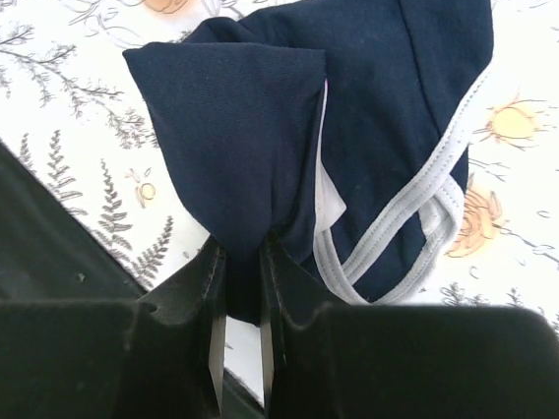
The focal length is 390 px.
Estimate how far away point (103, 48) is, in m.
0.17
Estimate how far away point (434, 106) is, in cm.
12.4
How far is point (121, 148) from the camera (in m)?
0.18
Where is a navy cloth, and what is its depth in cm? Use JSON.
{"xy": [398, 39], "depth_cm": 12.4}
